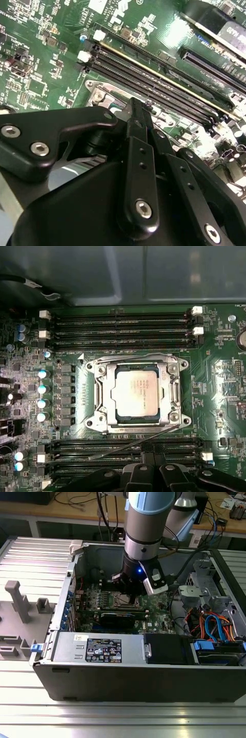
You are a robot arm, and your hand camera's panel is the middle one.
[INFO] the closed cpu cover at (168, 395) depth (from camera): 20 centimetres.
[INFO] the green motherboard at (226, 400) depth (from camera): 20 centimetres.
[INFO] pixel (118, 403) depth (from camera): 20 centimetres.
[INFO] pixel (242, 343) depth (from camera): 20 centimetres.
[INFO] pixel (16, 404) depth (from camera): 22 centimetres.
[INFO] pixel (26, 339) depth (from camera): 22 centimetres.
